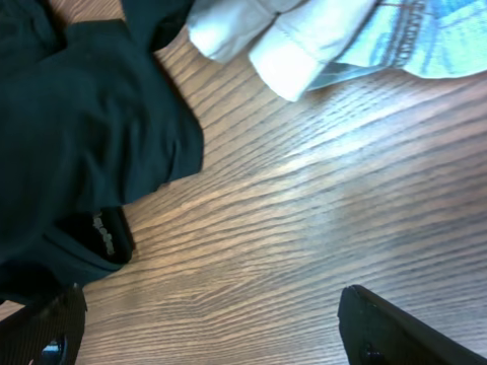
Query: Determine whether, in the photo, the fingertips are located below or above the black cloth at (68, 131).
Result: Below.
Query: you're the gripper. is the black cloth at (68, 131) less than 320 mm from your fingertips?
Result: Yes.
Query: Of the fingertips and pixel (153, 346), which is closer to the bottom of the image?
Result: Pixel (153, 346).
